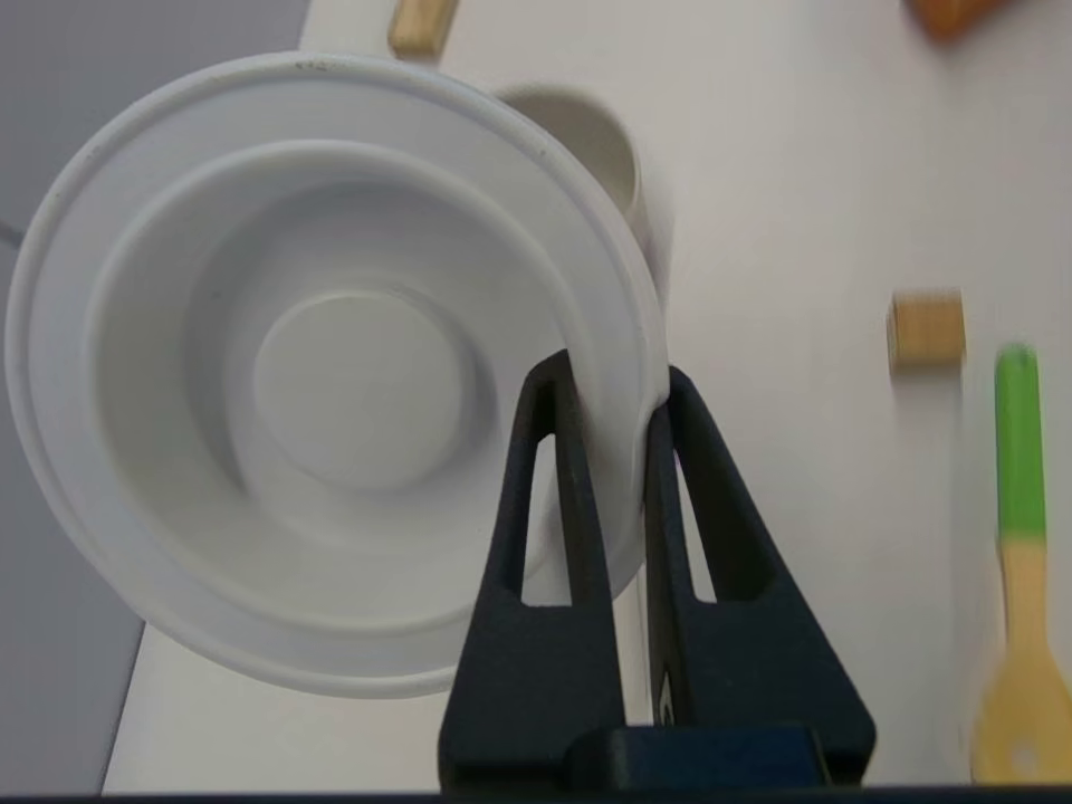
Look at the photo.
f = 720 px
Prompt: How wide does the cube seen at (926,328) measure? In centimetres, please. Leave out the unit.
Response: 3.1

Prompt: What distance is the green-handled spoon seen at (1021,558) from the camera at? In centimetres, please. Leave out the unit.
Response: 27.6

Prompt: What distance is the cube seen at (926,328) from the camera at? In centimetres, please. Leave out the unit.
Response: 30.9

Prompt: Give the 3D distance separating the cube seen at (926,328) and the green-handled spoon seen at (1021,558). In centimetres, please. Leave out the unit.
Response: 10.0

